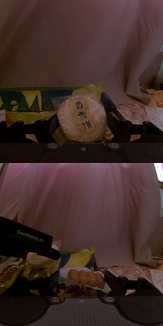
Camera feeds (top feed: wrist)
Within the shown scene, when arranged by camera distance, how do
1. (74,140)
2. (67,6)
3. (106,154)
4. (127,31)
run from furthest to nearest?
(127,31) > (67,6) > (74,140) > (106,154)

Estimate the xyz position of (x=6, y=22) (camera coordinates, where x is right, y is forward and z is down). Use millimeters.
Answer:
(-197, 189, -161)

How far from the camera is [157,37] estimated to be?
0.40 meters

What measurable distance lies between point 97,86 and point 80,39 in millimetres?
160

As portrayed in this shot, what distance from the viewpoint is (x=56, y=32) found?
11.62 inches

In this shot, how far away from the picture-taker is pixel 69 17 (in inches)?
11.18

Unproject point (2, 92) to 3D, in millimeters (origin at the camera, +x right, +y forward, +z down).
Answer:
(-220, 231, 24)

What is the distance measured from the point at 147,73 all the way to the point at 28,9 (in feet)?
2.41

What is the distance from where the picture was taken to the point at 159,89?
2.095 ft

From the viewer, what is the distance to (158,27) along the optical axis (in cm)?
37.3

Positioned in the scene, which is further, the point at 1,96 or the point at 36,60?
the point at 36,60

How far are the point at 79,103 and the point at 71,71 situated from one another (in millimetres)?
223

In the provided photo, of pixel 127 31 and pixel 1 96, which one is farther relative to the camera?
pixel 127 31

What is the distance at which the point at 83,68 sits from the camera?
0.37 m

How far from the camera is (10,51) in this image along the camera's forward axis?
26.1 centimetres

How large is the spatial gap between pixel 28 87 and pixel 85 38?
0.760 feet

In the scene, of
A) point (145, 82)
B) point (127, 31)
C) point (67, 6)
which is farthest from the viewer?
point (145, 82)

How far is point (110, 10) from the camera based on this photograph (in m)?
0.29

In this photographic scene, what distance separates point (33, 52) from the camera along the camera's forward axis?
0.979 ft

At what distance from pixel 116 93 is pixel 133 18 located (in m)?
0.36

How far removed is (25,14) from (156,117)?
628 millimetres

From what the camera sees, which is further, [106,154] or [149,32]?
[149,32]

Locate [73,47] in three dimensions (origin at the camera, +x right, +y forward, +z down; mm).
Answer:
(-25, 324, -111)
